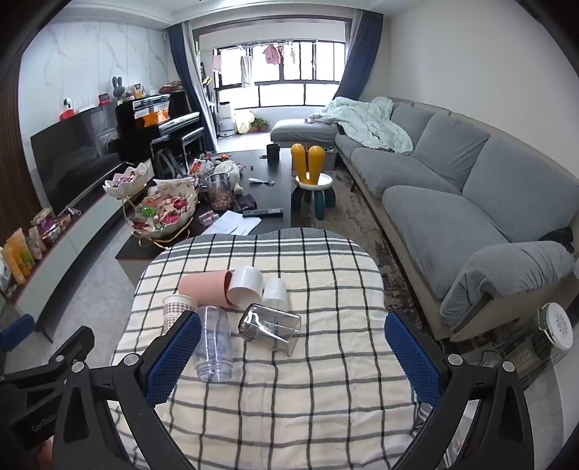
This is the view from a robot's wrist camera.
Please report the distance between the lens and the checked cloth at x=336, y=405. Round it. The camera sees the checked cloth at x=336, y=405 at a depth of 28 centimetres.
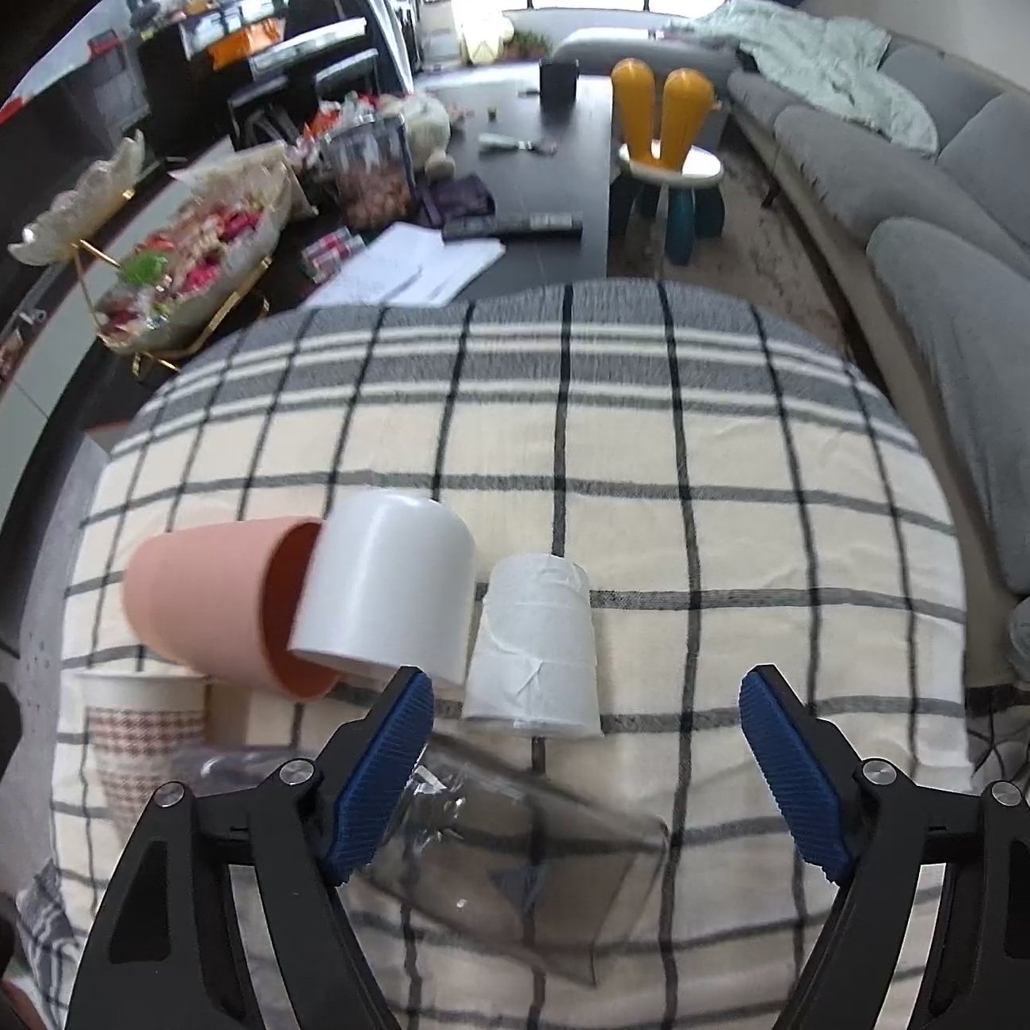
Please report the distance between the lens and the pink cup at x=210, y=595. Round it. The camera sees the pink cup at x=210, y=595 at a depth of 14 centimetres.
